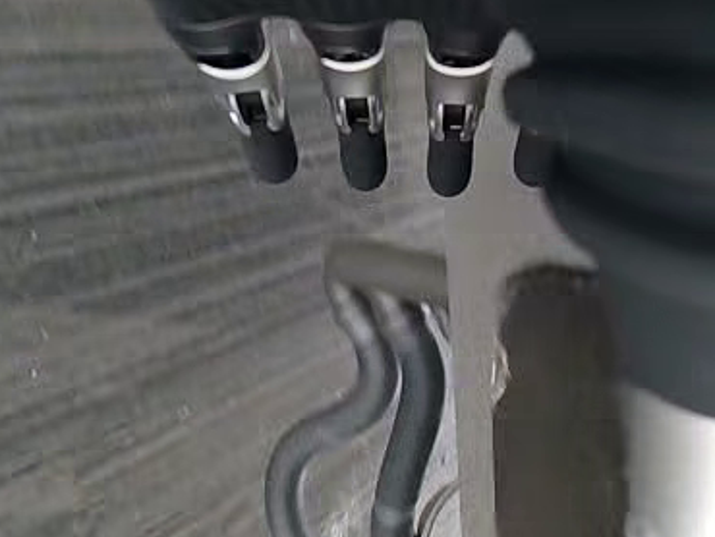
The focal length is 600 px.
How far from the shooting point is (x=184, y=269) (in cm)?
73.3

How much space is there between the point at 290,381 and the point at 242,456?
0.11 meters

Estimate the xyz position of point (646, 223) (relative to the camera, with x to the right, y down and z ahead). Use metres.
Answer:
(0.036, -0.006, 0.071)

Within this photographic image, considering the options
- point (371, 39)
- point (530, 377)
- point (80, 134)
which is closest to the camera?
point (371, 39)

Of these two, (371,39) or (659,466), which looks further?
(371,39)

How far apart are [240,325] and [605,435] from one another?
0.64 metres

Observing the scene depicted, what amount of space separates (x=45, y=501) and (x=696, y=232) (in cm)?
75.5

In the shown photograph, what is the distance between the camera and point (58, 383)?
67.2 cm

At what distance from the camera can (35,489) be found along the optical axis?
675 mm

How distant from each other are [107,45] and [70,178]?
134mm

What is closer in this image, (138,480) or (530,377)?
(530,377)

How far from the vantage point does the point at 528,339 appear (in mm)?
192

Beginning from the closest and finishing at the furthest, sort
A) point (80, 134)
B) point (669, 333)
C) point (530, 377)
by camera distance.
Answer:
point (669, 333) < point (530, 377) < point (80, 134)

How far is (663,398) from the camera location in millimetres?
85

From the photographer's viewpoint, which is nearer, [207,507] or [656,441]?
[656,441]

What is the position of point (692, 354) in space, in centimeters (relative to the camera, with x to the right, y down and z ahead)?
(4.5, 1.1, 7.5)

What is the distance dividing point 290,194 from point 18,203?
0.29m

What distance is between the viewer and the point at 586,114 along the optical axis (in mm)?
68

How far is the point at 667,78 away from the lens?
0.06m

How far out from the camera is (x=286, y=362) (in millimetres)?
832

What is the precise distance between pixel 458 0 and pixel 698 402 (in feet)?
0.20

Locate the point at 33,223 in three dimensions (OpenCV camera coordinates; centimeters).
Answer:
(-29.9, -4.1, 63.5)

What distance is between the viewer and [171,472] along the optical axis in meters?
0.76
